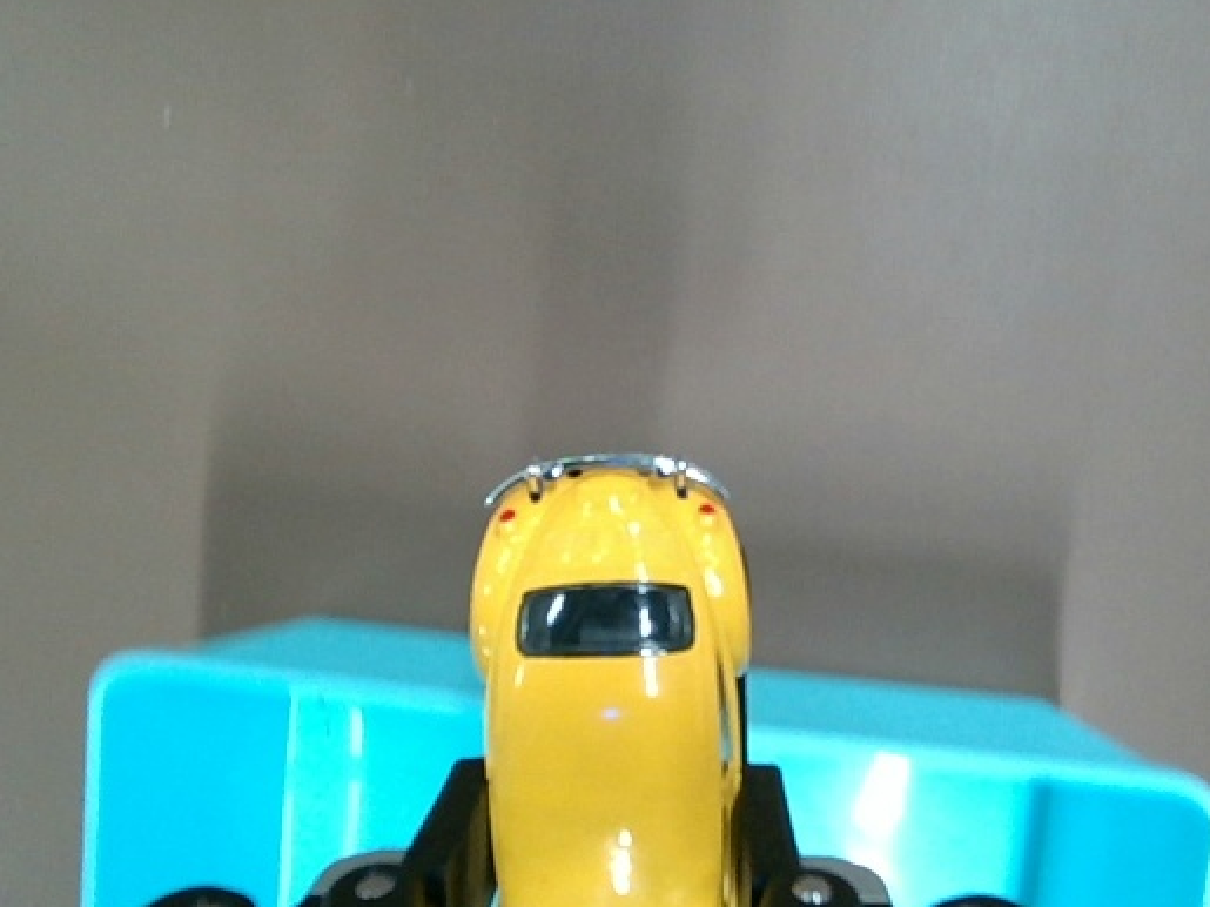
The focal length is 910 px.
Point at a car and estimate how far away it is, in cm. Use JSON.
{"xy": [612, 581], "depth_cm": 13.8}
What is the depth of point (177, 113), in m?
0.347
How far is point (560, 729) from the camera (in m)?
0.134
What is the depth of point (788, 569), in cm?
34.3
